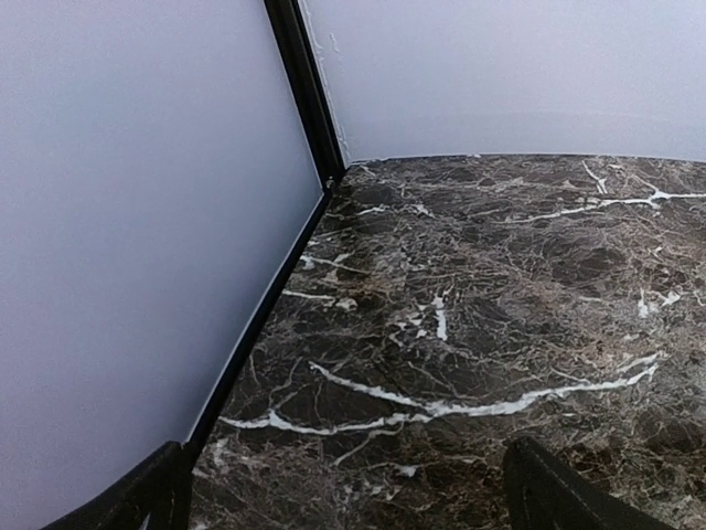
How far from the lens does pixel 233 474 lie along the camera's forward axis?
0.197 meters

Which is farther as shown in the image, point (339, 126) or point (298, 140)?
point (339, 126)

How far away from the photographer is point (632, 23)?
0.270 metres

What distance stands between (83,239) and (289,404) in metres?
0.164

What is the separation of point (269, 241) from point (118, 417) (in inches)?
9.30

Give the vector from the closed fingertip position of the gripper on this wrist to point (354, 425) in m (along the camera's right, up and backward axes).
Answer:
(0.004, -0.038, -0.114)

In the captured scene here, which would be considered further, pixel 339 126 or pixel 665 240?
pixel 339 126

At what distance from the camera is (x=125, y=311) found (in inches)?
8.67

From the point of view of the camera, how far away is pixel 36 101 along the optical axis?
14.9 cm

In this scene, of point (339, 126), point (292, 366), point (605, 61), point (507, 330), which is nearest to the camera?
point (507, 330)

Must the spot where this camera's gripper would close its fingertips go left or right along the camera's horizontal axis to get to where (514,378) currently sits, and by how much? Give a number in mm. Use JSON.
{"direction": "right", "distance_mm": 98}

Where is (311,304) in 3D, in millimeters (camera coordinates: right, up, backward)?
(-25, -29, -294)

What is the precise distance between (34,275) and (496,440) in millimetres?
266

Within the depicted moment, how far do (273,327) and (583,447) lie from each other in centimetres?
22.6

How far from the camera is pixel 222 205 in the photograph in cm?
31.9

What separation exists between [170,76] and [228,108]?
0.254 feet

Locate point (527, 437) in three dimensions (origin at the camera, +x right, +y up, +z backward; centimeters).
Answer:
(9.8, -9.2, -17.2)

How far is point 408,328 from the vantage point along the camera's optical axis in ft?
0.827

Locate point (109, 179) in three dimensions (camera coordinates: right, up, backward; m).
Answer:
(-0.150, 0.056, -0.206)

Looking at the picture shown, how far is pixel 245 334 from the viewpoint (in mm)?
335

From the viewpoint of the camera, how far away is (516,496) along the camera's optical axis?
0.253 ft

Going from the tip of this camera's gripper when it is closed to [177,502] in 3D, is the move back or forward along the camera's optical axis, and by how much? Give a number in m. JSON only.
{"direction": "back", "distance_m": 0.019}

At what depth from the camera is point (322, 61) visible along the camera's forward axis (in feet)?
1.388

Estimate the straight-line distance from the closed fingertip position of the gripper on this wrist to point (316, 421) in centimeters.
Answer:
13.0

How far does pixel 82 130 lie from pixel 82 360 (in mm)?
138

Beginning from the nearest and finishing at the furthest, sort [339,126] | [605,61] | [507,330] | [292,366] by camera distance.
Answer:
[507,330] < [292,366] < [605,61] < [339,126]
